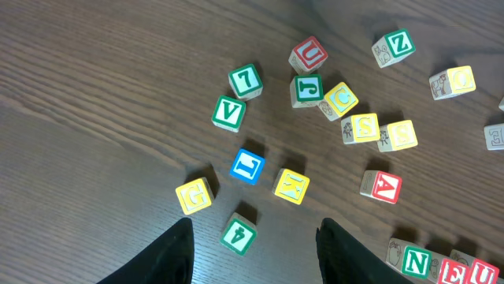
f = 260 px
If this photo were rotated 180 degrees, which side of the red-faced cube at pixel 453,272 would the yellow cube at pixel 194,194 be on: left or right? Answer: right
In Hebrew reading order, which of the red-faced cube at pixel 453,272 or the yellow cube at pixel 194,194 would be read last? Answer: the yellow cube
